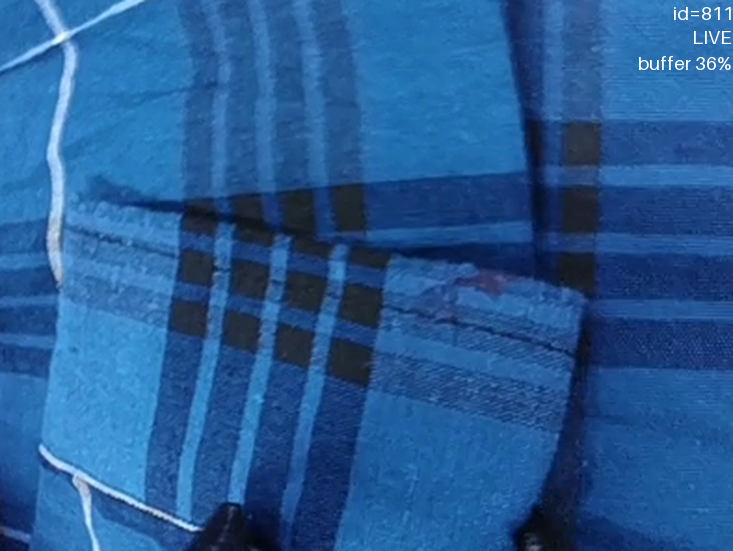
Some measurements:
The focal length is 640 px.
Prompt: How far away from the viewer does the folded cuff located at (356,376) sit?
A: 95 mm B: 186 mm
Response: A

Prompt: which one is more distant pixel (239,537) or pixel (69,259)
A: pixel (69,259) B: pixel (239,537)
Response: A

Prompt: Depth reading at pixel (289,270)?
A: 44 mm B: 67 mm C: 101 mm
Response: C

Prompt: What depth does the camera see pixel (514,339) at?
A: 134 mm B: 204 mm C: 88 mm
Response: C

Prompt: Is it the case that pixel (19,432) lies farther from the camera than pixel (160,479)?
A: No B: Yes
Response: B

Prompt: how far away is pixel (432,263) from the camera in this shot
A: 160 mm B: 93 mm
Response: B

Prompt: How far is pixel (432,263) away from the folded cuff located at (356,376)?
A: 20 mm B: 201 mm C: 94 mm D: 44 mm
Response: A

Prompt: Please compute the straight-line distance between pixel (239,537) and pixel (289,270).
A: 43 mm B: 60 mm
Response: A

